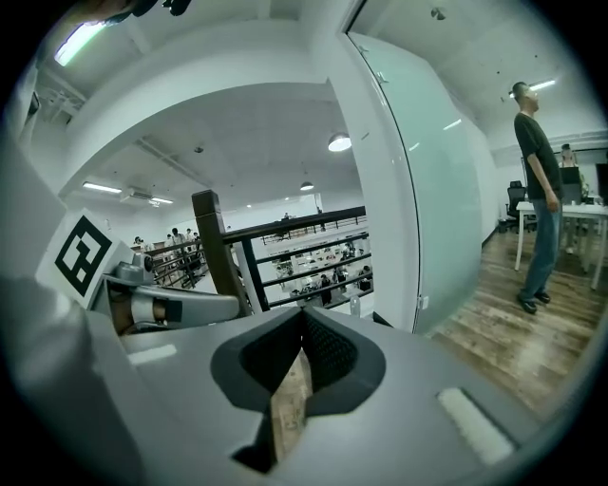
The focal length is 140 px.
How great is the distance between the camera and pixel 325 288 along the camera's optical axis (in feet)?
3.692

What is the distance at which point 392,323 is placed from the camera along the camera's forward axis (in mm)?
871

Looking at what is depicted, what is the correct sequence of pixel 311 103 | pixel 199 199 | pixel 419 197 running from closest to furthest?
pixel 419 197
pixel 199 199
pixel 311 103

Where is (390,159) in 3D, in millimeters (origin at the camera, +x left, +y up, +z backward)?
(-466, 419, -650)

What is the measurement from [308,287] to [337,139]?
192.38 inches

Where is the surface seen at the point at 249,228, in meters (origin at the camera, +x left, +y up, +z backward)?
(0.367, 0.062, -0.925)

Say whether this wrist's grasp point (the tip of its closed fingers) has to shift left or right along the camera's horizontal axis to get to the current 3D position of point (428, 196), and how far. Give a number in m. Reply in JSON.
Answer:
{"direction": "right", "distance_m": 0.676}

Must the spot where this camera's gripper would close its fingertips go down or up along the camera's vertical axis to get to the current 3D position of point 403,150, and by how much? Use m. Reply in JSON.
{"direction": "up", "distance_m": 0.498}

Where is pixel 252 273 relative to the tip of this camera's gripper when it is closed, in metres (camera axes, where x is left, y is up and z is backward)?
(0.358, -0.202, -0.853)

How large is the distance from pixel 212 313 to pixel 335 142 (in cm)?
305.1

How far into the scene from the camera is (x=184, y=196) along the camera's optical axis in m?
4.116

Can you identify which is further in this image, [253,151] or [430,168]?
[253,151]

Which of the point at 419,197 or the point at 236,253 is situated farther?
the point at 236,253

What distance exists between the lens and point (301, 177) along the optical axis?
5.361m

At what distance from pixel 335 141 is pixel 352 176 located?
386.6 cm

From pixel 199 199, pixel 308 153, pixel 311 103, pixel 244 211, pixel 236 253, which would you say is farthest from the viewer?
pixel 244 211

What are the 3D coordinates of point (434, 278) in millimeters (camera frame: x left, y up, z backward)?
(-787, -249, -675)

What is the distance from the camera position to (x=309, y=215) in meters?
1.016

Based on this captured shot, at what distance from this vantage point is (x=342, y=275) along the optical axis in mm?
5084

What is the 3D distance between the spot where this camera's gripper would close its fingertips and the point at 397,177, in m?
0.822

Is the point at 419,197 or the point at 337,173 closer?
the point at 419,197

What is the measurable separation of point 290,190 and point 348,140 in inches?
144.94

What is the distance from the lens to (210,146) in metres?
2.750

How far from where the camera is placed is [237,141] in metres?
2.940

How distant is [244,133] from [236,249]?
3113mm

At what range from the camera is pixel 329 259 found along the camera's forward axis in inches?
275.58

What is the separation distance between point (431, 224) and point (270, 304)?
1184 millimetres
